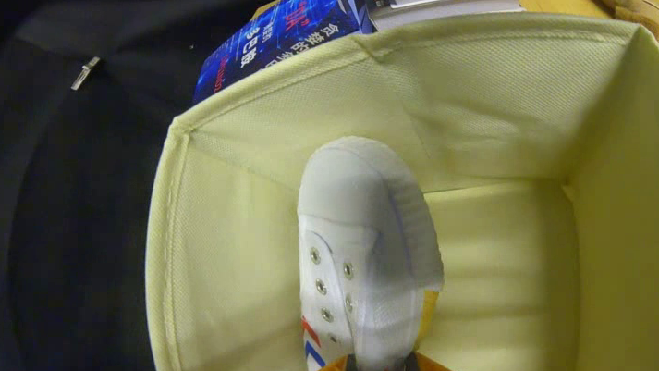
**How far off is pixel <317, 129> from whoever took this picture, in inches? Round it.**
5 in

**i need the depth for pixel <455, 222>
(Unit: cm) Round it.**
21 cm

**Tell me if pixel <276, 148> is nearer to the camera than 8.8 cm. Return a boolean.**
false

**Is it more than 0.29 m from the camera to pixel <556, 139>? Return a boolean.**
false

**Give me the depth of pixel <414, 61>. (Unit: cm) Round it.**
9 cm

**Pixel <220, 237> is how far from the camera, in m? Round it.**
0.14 m

